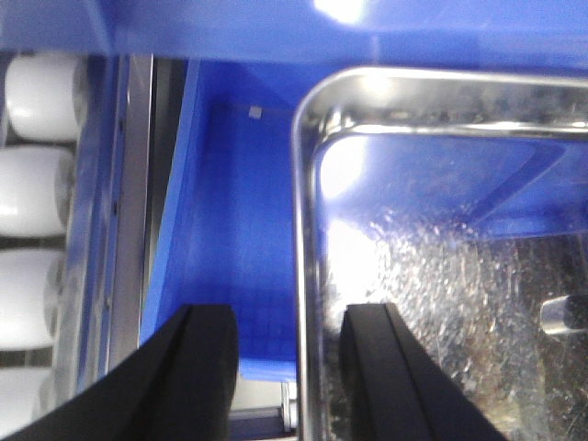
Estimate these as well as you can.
### Tell me the distance from the viewpoint to pixel (309, 164). (in centimeters) Round it.
18 centimeters

### Does pixel (424, 89) or pixel (212, 31) sit farther from the camera?
Pixel (424, 89)

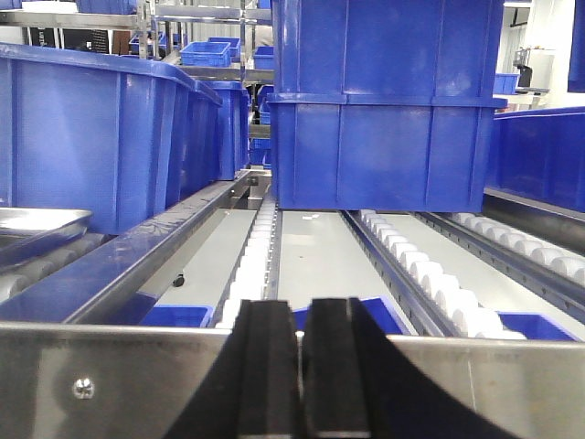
### Tell me the distance from the viewpoint to pixel (365, 382). (in centimeters) Round it.
8 centimeters

### Does pixel (149, 86) or pixel (164, 405) sit farther from the camera?
Pixel (149, 86)

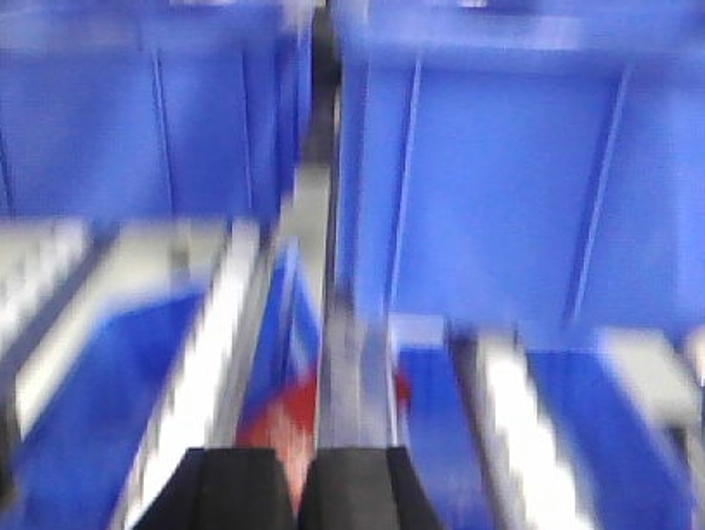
### Tell me the distance from the viewpoint to pixel (122, 368). (in centimeters) Round it.
133 centimeters

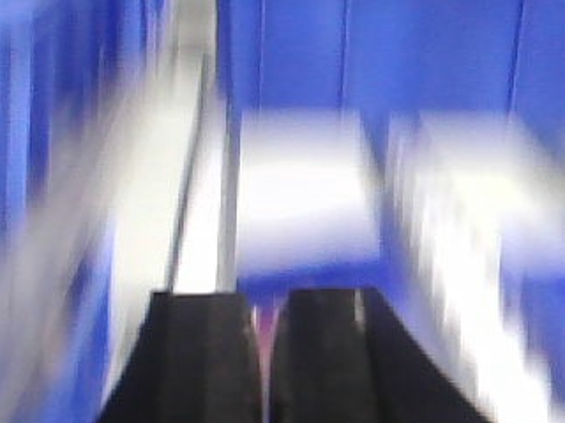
### Tell me the distance from the viewpoint to pixel (25, 115). (in centimeters) Round it.
49 centimeters

